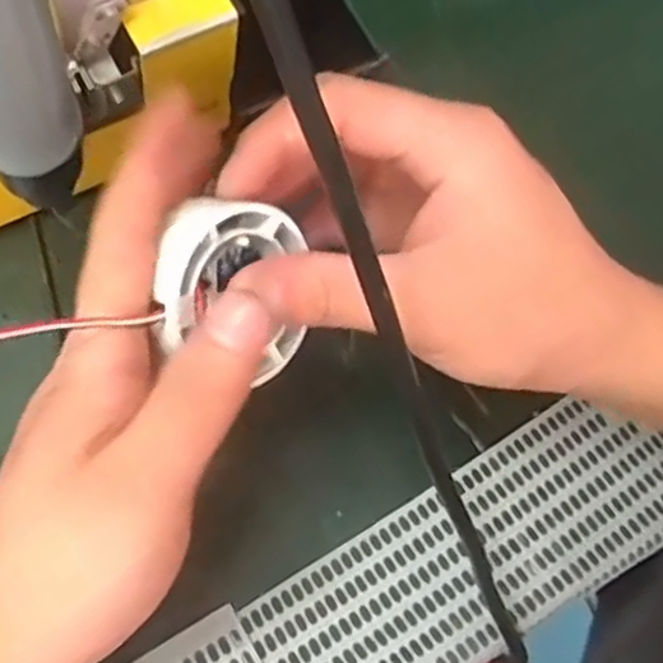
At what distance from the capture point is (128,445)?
19.7 centimetres

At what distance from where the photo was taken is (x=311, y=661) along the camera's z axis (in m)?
0.291

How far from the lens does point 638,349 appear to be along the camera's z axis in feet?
0.841

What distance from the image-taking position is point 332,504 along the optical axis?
30.7cm

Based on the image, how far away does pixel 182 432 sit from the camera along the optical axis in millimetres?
201

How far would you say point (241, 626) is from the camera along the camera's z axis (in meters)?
0.288

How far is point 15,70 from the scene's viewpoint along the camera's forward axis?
18.7cm

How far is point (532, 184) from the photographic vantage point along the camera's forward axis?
24.3cm
